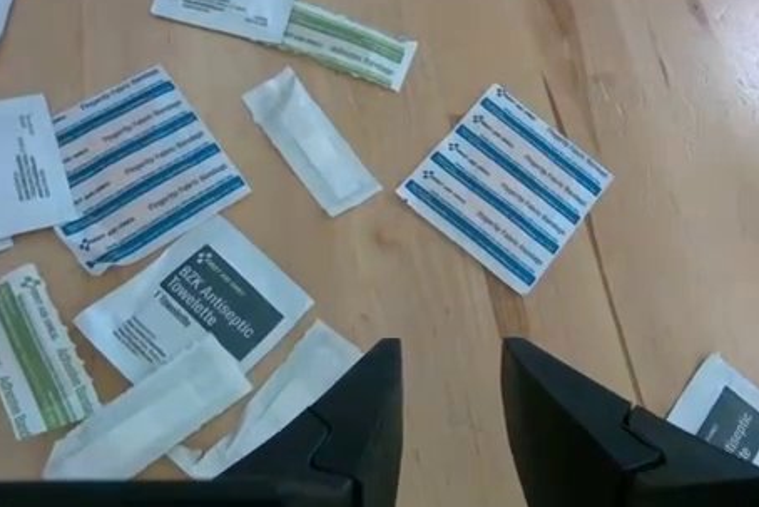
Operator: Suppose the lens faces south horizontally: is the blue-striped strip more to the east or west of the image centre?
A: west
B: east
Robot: A
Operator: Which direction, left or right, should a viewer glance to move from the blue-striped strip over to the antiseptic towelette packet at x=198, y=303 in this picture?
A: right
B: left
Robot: B
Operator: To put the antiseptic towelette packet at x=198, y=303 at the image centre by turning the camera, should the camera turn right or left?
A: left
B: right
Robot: A
